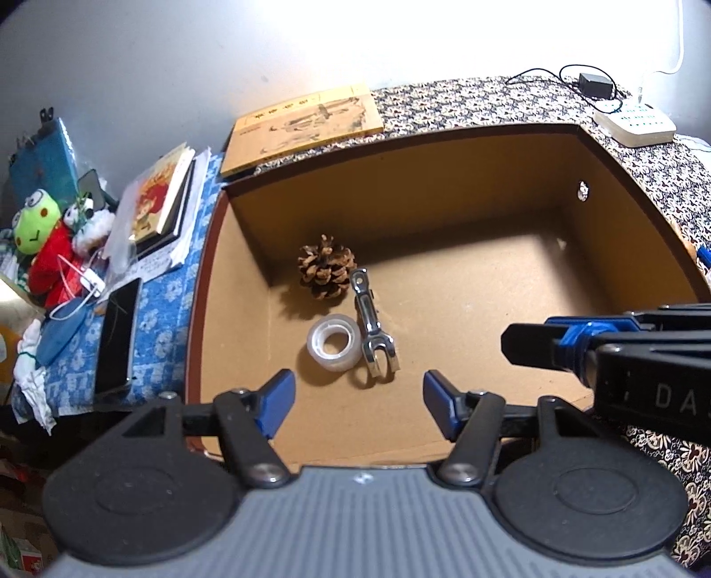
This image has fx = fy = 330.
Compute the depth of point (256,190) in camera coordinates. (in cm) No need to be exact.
The depth is 24 cm.
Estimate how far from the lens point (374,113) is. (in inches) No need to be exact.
About 17 in.
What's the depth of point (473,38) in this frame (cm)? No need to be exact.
Point (473,38) sits about 42 cm away.
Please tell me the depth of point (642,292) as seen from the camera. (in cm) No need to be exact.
Somewhere near 18 cm.
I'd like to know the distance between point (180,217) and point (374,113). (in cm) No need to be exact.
About 32 cm, straight-line.
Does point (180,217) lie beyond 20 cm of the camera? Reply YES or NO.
YES
